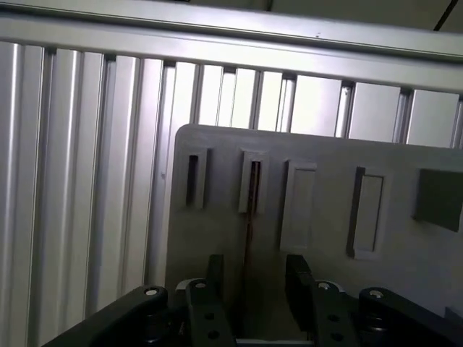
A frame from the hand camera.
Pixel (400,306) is 9.6 cm above the table.
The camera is 19.2 cm above the table.
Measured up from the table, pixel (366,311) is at 9.0 cm.
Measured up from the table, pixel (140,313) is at 10.1 cm.
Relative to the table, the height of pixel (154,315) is 9.7 cm.
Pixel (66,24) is 0.0 cm above the table.
